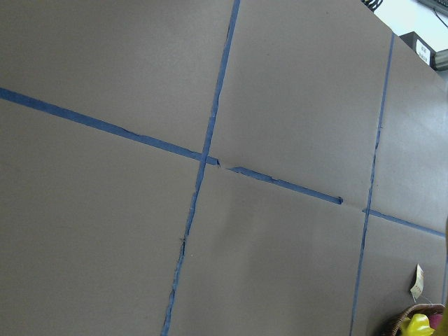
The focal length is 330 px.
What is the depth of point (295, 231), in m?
0.529
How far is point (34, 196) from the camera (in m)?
0.320
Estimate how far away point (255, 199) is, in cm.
48.2
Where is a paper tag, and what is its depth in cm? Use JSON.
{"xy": [416, 290], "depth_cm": 74.4}
